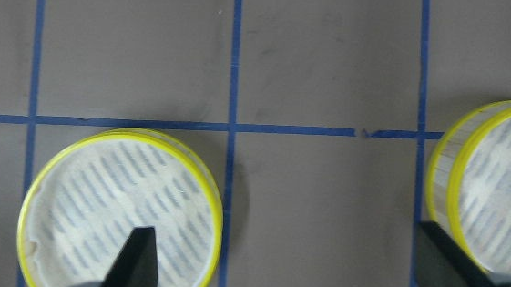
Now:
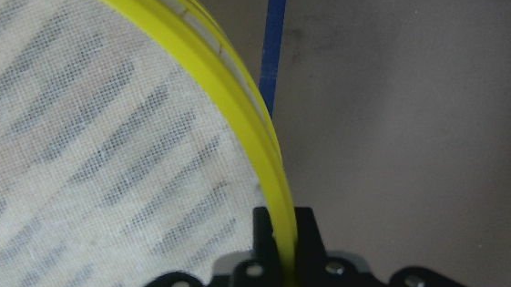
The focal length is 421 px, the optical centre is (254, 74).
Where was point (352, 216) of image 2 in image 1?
[278, 266]
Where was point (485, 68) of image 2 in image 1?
[335, 179]
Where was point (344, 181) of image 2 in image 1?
[272, 244]
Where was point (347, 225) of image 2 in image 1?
[277, 272]
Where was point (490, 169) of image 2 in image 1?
[350, 235]
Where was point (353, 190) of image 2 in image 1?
[278, 250]
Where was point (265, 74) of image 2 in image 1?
[227, 185]
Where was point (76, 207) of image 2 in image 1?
hidden
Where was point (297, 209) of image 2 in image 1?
on the gripper
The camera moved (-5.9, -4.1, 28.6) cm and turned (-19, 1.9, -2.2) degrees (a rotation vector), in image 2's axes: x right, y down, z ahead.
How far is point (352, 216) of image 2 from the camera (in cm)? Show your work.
Match in image 1: (278, 266)
Lens distortion: small
Without the rotation = (278, 266) rotated by (19, -1.9, 2.2) degrees = (258, 115)
Parallax in y = 115 - 216 = -101 px
Pixels from centre = 115 - 74 = 41 px
Depth = (focal length · move down - pixels from centre · move ahead) / parallax = (421 · (-4.1) - 41 · 28.6) / (-101) = (-1726.1 - 1172.6) / (-101) = -2898.7 / (-101) = 28.7 cm
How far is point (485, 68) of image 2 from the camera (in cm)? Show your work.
Match in image 1: (335, 179)
Lens distortion: small
Without the rotation = (335, 179) rotated by (19, -1.9, 2.2) degrees = (317, 40)
Parallax in x = 317 - 485 = -168 px
Pixels from centre = 317 - 254 = 63 px
Depth = (focal length · move right - pixels from centre · move ahead) / parallax = (421 · (-5.9) - 63 · 28.6) / (-168) = (-2483.9 - 1801.8) / (-168) = -4285.7 / (-168) = 25.5 cm
